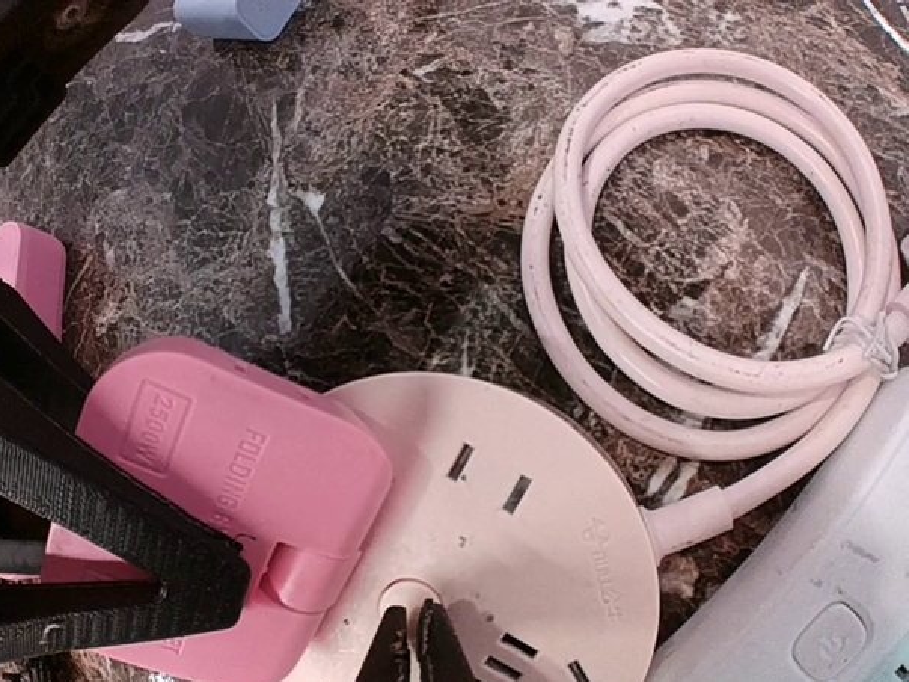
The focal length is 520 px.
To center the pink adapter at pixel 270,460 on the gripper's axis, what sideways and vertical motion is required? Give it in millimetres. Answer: Translate 23 mm to the left and 38 mm up.
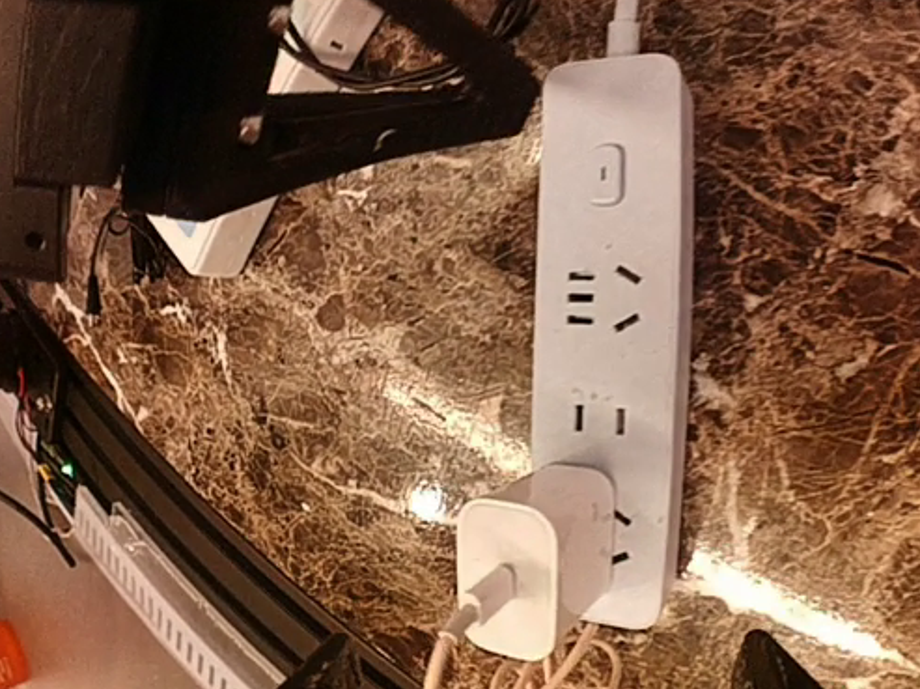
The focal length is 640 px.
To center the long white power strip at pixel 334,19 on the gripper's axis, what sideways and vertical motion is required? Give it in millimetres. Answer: Translate 87 mm to the left and 107 mm up.
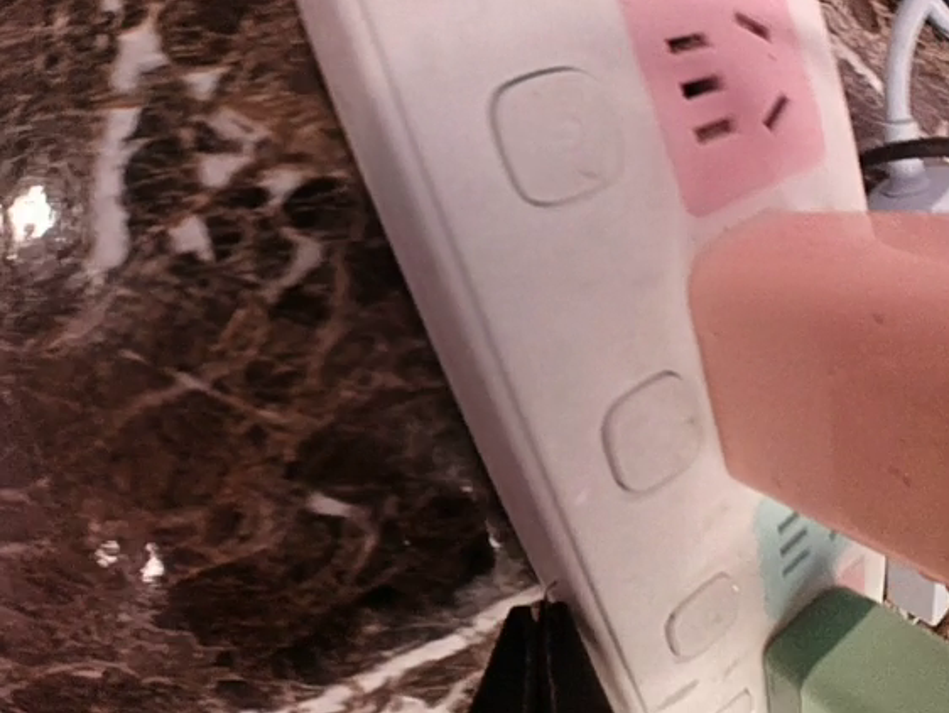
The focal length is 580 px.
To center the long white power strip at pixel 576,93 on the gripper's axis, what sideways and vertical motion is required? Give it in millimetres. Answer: Translate 4 mm to the right and 85 mm up.
